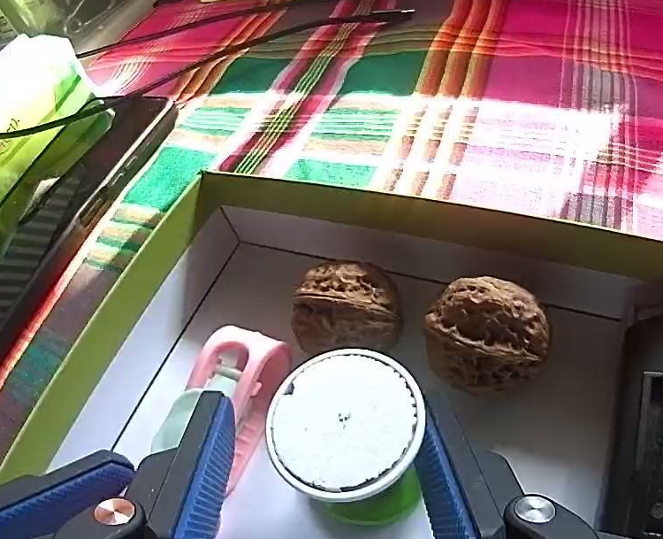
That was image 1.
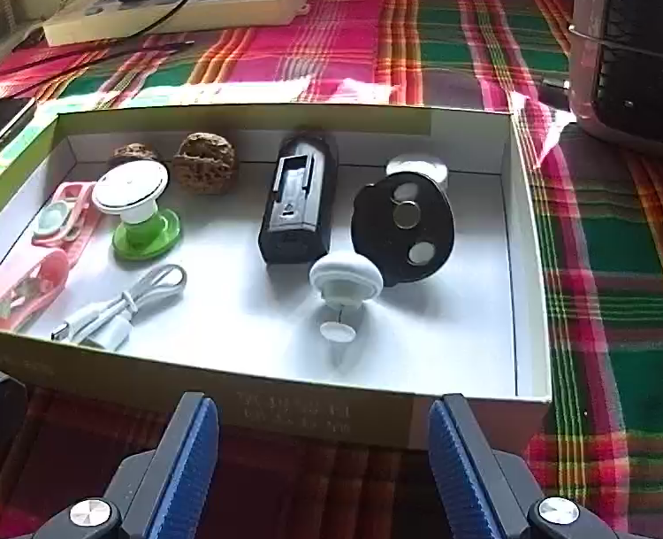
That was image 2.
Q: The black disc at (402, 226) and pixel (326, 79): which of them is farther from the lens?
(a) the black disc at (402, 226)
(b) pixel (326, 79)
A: (b) pixel (326, 79)
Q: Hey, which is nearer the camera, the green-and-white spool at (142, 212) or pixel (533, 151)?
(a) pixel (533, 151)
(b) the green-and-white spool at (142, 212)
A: (b) the green-and-white spool at (142, 212)
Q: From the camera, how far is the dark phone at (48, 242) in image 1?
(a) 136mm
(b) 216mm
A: (b) 216mm
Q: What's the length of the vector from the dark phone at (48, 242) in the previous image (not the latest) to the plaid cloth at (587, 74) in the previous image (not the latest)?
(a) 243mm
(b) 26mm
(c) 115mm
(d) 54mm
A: (a) 243mm
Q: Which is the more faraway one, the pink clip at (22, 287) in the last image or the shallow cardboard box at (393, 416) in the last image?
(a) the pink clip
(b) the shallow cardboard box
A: (a) the pink clip
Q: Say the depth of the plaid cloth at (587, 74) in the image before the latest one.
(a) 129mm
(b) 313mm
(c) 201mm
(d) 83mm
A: (c) 201mm
